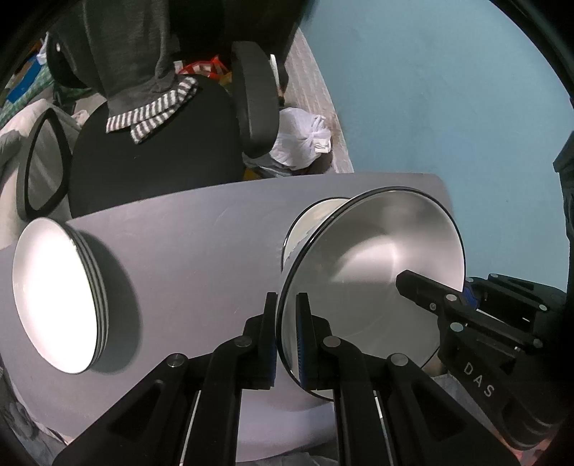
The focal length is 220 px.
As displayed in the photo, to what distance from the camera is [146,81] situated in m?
0.329

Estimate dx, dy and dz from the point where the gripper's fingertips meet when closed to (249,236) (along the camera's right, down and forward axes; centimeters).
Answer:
(-3.3, -3.9, 7.6)

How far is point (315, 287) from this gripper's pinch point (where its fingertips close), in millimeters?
21

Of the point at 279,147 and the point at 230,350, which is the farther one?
the point at 279,147

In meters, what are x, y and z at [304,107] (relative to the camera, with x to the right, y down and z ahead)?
(0.072, -0.488, 0.692)

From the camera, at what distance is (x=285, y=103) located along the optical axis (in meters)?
0.840

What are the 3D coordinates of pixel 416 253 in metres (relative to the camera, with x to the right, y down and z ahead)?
(0.087, 0.008, 0.126)

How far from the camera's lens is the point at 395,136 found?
0.354 metres

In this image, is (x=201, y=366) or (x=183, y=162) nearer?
(x=201, y=366)

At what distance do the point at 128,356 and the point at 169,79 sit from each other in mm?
524

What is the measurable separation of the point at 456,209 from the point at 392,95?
24.6 cm

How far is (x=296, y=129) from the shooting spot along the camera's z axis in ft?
1.781

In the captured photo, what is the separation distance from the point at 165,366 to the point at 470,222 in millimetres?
374

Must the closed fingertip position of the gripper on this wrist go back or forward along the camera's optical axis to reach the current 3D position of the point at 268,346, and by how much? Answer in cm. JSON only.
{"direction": "back", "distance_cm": 5.2}

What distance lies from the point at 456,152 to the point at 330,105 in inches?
16.52

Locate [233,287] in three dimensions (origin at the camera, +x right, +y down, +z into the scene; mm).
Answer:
(-49, 44, 201)

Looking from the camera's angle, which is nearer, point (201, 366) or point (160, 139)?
point (201, 366)

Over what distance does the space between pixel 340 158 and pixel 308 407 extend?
58.1 centimetres

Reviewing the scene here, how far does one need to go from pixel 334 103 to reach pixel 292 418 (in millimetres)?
698

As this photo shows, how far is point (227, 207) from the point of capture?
203 millimetres

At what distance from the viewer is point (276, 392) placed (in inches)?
8.05

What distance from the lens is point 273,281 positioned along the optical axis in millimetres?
210

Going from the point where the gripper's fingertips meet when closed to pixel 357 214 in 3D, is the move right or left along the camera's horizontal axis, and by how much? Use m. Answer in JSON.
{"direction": "right", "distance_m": 0.044}

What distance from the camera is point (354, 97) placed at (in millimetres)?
429

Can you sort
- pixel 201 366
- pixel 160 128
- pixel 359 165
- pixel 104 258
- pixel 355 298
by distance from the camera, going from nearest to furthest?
pixel 201 366
pixel 355 298
pixel 104 258
pixel 160 128
pixel 359 165

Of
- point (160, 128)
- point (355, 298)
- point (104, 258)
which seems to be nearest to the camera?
point (355, 298)

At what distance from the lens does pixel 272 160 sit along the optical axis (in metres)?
0.607
